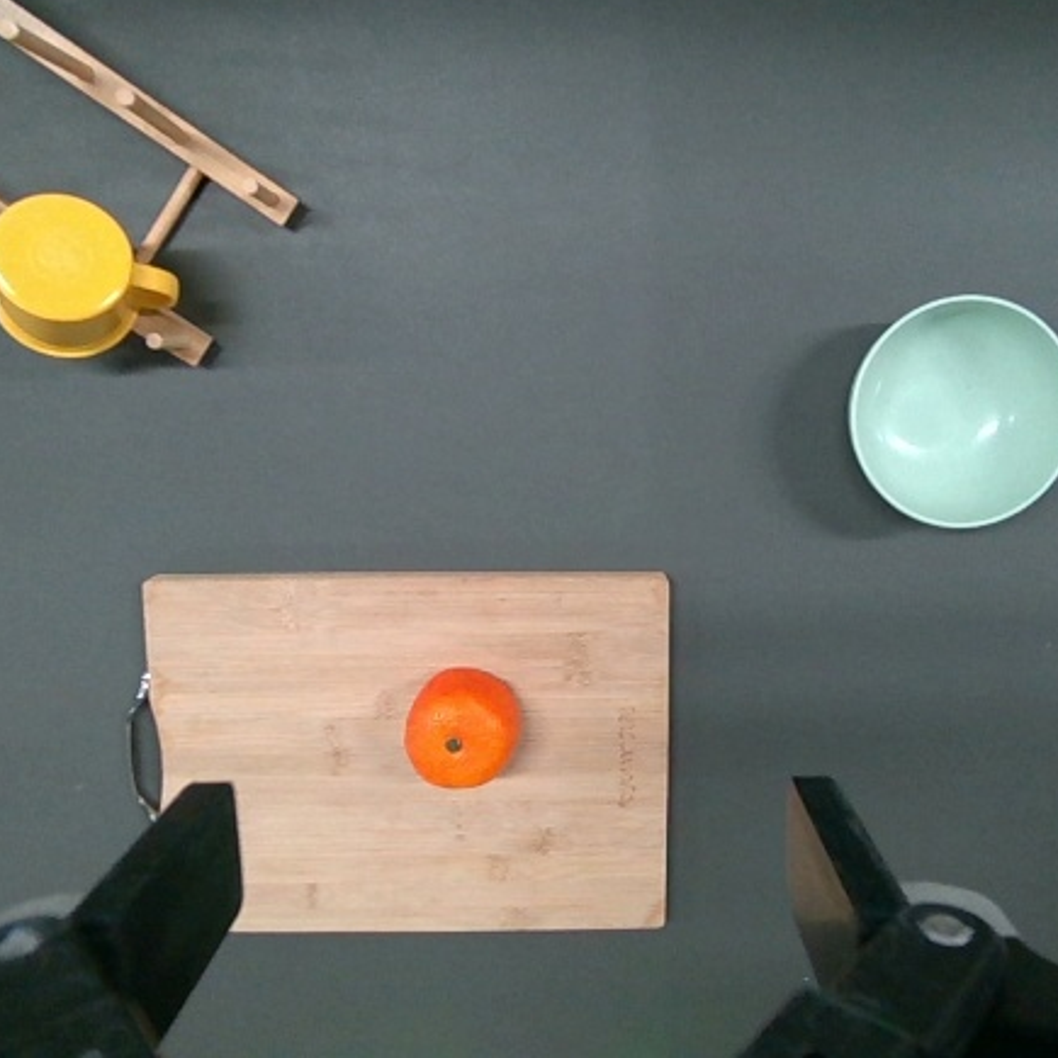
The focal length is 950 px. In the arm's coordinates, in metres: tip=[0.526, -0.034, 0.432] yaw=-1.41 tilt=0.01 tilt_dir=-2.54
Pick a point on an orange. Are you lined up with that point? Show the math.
Orange: pixel (460, 728)
Where the gripper would land: (557, 514)
Offset right in the picture ≈ -0.058 m
Offset up in the picture ≈ -0.114 m
Picture right, in the arm's axes = (cos(yaw), sin(yaw)) = (cos(-1.41), sin(-1.41)) = (0.160, -0.987)
Picture up, in the arm's axes = (-sin(yaw), cos(yaw)) = (0.987, 0.160)
Move = offset right * picture right + offset up * picture up = -0.058 * (0.160, -0.987) + (-0.114) * (0.987, 0.160) = (-0.122, 0.039) m
Target = tip + move = (0.526, -0.034) + (-0.122, 0.039) = (0.404, 0.005) m
Distance to move = sqrt((-0.122)^2 + 0.039^2) = 0.128 m
Lined up (within 0.02 m)? 0.128 >= 0.02, so no
